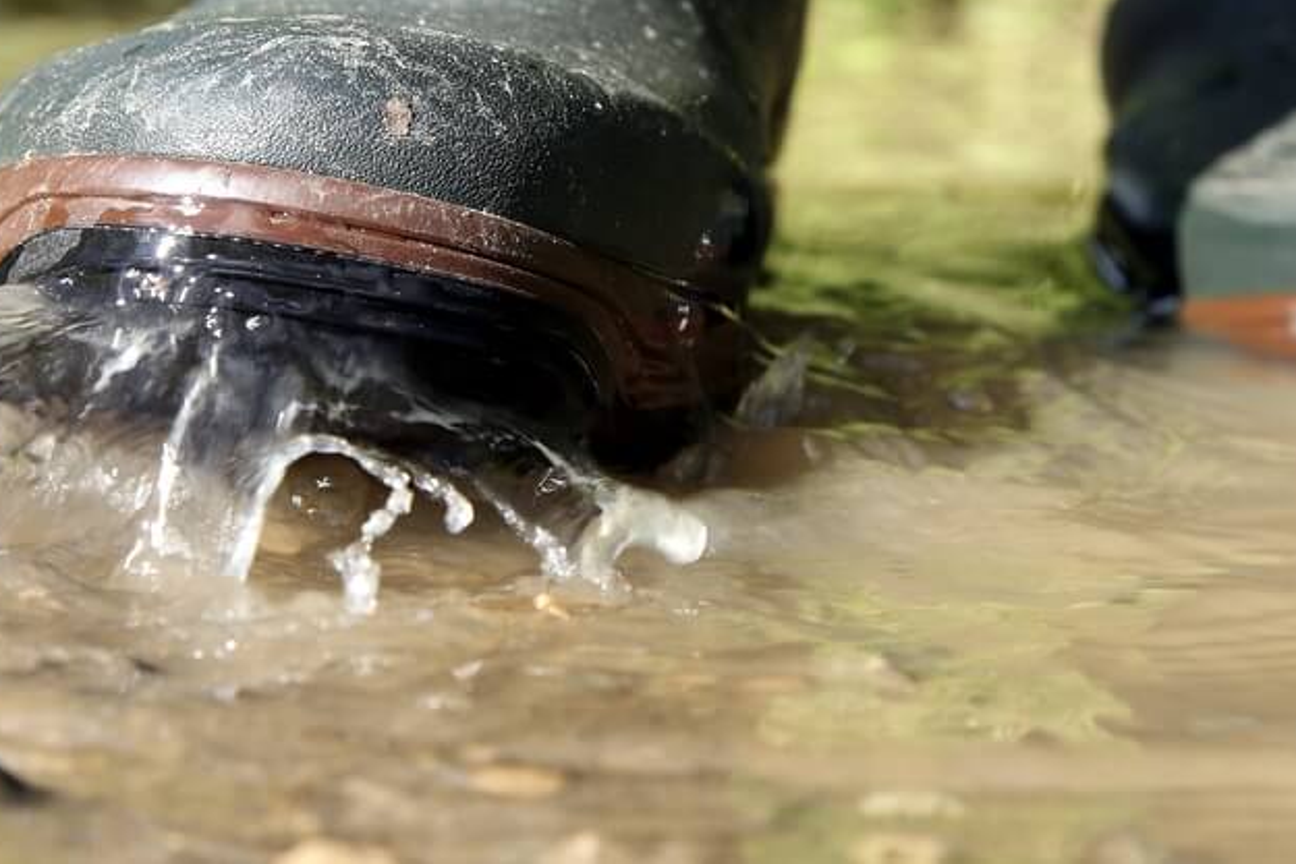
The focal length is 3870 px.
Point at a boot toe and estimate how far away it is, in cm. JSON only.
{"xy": [401, 133], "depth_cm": 54.9}
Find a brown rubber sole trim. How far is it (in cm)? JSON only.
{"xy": [372, 228], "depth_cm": 54.4}
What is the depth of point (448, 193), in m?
0.55
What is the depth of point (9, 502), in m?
0.53
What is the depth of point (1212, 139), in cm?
72.4
